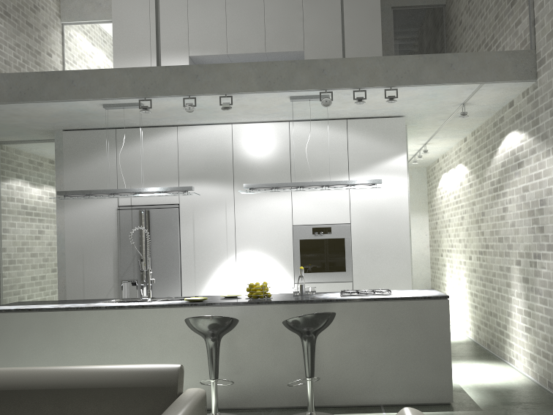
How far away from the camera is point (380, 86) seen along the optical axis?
20.8ft

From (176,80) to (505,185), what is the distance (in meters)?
3.89

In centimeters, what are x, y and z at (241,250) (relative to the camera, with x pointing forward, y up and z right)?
(787, -52, -42)

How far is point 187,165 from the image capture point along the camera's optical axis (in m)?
7.98

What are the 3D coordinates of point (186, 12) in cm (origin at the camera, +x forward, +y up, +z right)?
(1029, 305, -140)

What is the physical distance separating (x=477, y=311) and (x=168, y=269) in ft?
14.4

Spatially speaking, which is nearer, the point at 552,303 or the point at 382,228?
the point at 552,303

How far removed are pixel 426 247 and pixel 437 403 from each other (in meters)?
7.77

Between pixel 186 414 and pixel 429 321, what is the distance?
2.77m

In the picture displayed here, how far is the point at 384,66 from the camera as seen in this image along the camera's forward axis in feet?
20.8

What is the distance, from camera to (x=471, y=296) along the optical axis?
9430 millimetres

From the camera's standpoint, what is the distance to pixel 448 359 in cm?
575

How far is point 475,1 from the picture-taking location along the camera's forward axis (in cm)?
864

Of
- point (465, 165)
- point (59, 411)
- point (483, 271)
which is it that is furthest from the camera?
point (465, 165)

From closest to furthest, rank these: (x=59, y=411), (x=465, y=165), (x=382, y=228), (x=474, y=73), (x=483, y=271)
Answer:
1. (x=59, y=411)
2. (x=474, y=73)
3. (x=382, y=228)
4. (x=483, y=271)
5. (x=465, y=165)

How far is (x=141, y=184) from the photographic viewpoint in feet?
26.3

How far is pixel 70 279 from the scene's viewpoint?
802 cm

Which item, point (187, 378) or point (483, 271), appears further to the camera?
point (483, 271)

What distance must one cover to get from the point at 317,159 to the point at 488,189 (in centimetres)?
228

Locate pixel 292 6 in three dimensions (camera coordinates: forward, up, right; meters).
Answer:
(10.16, 3.11, 0.26)

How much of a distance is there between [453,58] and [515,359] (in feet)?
11.3

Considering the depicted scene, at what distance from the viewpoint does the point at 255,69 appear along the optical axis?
645 cm

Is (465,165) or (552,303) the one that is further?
(465,165)
